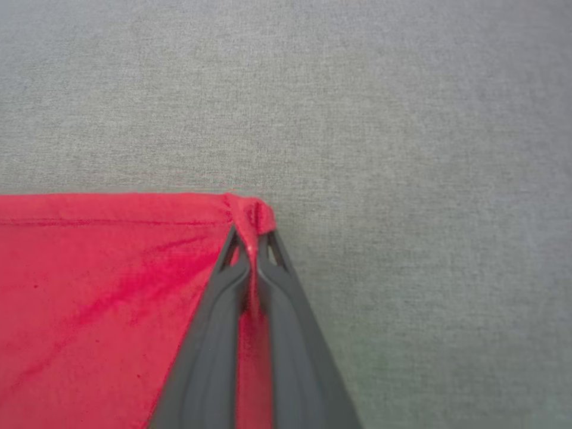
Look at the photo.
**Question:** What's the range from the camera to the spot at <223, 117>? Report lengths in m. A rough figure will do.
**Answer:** Approximately 0.18 meters

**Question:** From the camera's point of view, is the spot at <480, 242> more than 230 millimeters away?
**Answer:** No

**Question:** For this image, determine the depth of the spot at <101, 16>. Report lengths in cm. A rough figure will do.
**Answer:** Approximately 22 centimeters

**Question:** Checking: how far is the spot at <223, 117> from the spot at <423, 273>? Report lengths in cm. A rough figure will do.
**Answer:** Approximately 14 centimeters

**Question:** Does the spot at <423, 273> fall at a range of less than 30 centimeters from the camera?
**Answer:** Yes

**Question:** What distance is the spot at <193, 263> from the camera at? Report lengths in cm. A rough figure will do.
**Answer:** Approximately 15 centimeters

